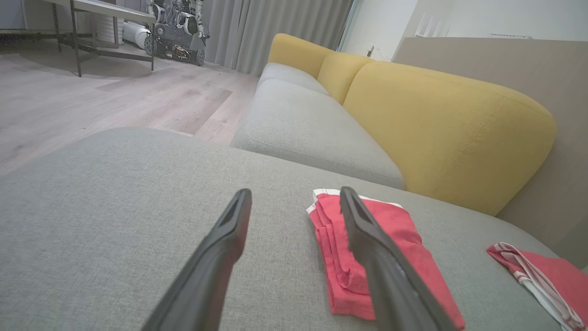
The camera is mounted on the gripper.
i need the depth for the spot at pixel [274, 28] Roughly 3235 mm.
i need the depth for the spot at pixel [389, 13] Roughly 1925 mm.
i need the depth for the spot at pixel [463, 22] Roughly 1433 mm.
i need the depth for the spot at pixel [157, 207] Roughly 259 mm.
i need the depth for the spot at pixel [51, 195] Roughly 236 mm.
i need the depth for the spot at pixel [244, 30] Roughly 3220 mm.
